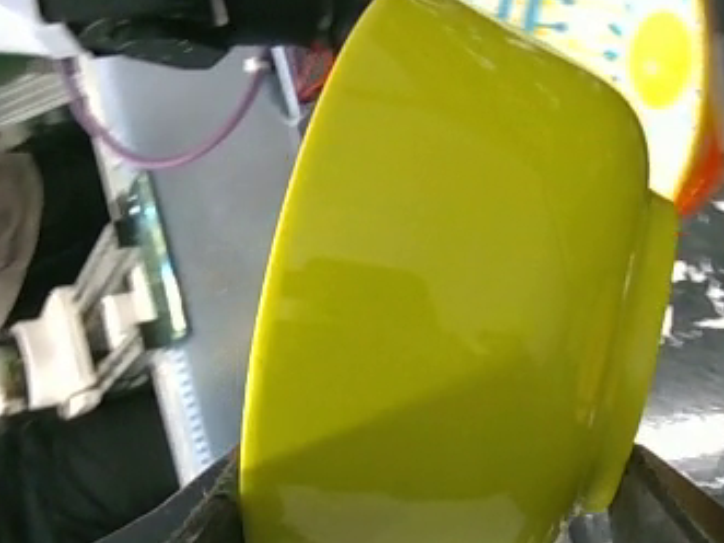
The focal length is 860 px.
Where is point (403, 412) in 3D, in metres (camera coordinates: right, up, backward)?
(0.005, -0.018, -0.109)

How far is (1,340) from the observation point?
1133mm

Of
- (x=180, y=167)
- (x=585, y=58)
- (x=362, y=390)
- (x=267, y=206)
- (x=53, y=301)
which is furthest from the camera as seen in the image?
(x=53, y=301)

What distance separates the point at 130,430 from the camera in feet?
3.527

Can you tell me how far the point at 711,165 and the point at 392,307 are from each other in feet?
0.506

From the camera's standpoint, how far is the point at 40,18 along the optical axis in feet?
1.335

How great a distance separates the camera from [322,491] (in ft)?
0.368

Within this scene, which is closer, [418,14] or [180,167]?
[418,14]

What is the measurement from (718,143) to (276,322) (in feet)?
0.529

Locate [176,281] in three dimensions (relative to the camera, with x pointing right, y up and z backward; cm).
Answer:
(-16.8, -1.1, -80.9)

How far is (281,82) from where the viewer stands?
0.576 meters

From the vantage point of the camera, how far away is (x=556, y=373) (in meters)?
0.111

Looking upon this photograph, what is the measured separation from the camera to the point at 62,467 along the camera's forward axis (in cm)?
110.5

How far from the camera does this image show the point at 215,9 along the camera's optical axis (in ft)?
1.419

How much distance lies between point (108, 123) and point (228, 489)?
2.845 ft

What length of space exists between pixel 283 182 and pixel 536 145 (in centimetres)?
48.7

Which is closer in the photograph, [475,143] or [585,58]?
[475,143]

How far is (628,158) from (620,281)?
0.018 meters

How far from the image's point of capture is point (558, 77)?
12.5cm

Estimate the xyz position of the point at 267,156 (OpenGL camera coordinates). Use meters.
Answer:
(-0.063, 0.078, -0.610)

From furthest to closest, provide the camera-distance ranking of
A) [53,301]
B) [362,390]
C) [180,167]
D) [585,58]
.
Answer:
[53,301] > [180,167] > [585,58] > [362,390]

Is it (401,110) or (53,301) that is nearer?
(401,110)

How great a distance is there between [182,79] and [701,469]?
543 mm
